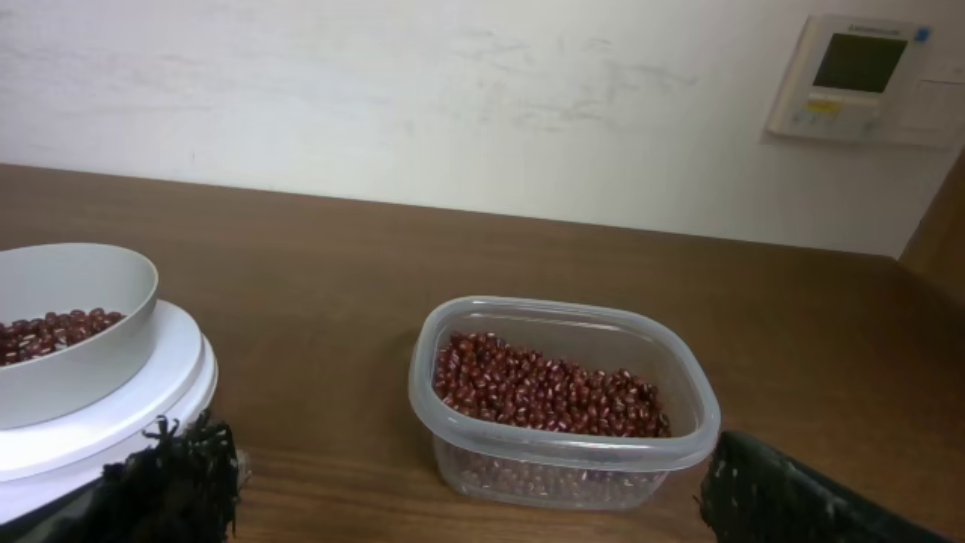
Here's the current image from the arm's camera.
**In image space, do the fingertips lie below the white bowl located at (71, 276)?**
Yes.

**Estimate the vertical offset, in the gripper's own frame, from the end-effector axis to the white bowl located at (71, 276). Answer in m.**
Go 0.058 metres down.

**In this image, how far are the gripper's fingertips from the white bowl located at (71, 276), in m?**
It's 0.330 metres.

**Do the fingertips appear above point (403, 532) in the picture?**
Yes.

